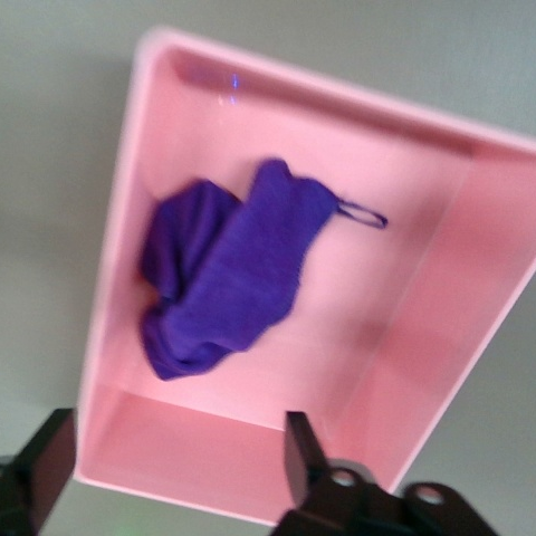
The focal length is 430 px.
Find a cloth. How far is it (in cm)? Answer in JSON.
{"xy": [227, 268], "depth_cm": 31.2}
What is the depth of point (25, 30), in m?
0.30
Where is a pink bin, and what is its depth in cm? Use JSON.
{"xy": [389, 335], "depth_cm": 37.8}
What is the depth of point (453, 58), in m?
0.29
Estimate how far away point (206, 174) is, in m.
0.33
